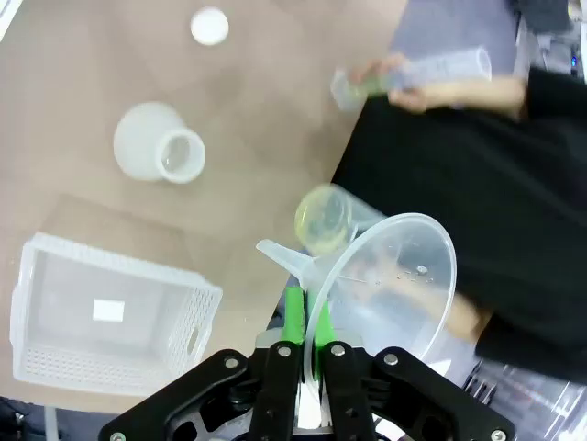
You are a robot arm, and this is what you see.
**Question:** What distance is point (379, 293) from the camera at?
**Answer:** 17.5cm

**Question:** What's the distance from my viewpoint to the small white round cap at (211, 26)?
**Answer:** 39.8cm

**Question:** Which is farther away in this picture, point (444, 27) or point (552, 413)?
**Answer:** Point (552, 413)

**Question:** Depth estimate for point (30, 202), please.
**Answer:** 33.5cm

